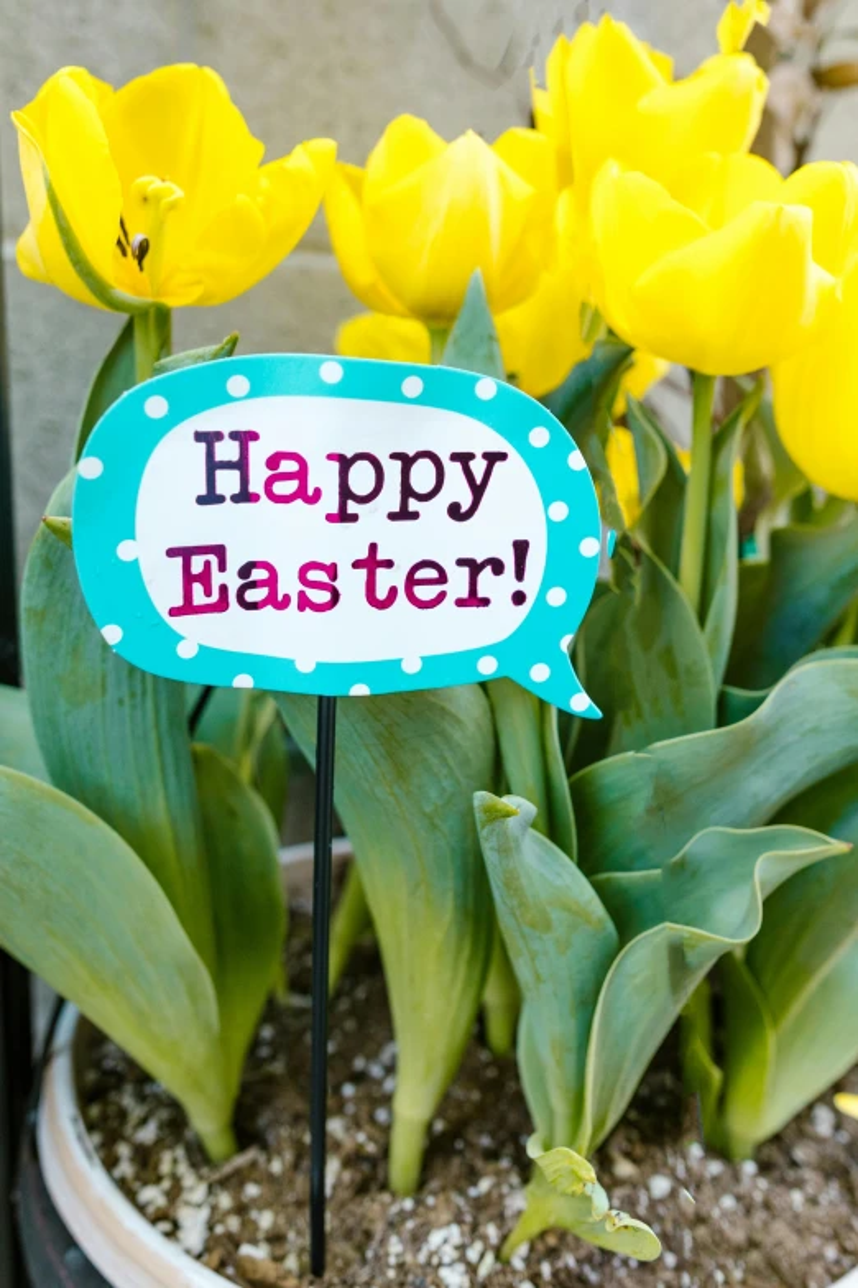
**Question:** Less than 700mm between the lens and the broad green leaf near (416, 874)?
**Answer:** yep

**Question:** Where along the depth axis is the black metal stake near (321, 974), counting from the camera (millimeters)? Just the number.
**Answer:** 412

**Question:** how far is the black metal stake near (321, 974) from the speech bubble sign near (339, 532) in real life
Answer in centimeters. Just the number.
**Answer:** 13.4

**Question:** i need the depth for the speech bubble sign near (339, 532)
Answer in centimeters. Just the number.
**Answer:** 36.3

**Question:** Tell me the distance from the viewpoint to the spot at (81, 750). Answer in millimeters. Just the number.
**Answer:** 441

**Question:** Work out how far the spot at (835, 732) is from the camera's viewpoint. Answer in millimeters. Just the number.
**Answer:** 413

